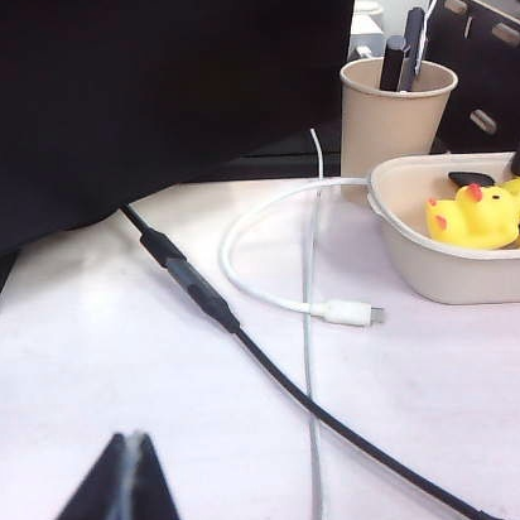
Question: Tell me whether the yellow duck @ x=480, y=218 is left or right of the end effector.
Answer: right

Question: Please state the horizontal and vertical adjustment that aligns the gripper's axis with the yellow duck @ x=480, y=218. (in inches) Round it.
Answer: right 7 in and down 3 in

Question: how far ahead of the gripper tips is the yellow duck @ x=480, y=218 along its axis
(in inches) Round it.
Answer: around 9 in

